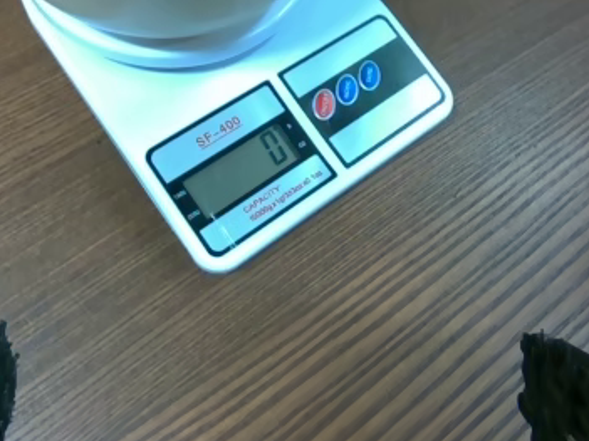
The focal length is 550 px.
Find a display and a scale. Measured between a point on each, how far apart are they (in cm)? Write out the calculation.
Display: at (235, 175), depth ~ 24.0 cm
Scale: at (257, 114), depth ~ 25.0 cm
Difference in the image plane ~ 2.9 cm
Depth difference = 25.0 - 24.0 = 1.0 cm
Distance = sqrt(difference in the image plane**2 + depth difference**2) = sqrt(2.9**2 + 1.0**2) = 3.1 cm
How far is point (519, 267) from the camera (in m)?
0.262
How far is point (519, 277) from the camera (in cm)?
26.1
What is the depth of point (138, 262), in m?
0.241
